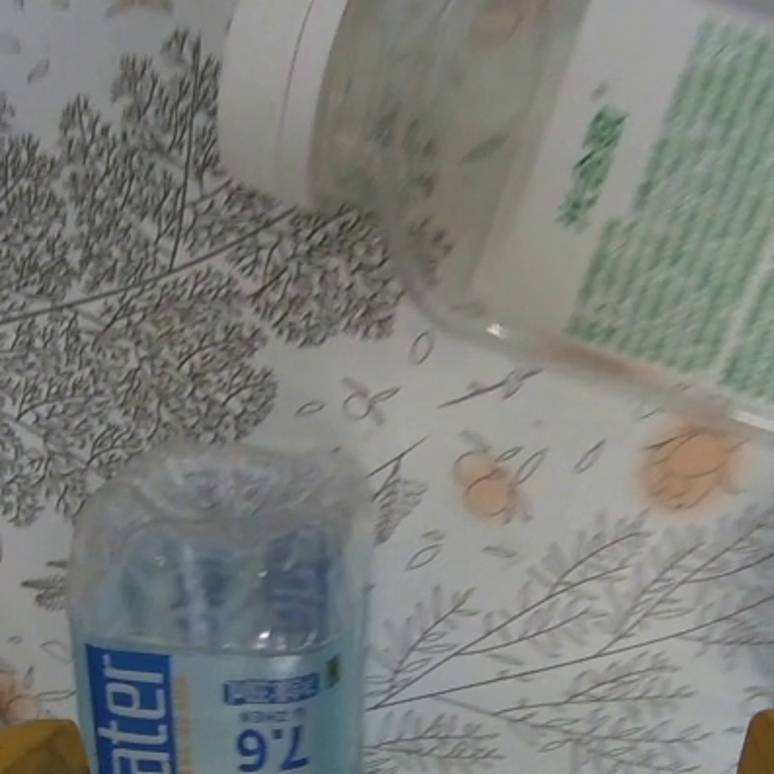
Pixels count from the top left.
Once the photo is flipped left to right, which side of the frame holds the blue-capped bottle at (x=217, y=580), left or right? right
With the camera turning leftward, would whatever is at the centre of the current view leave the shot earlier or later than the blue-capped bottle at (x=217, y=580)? earlier
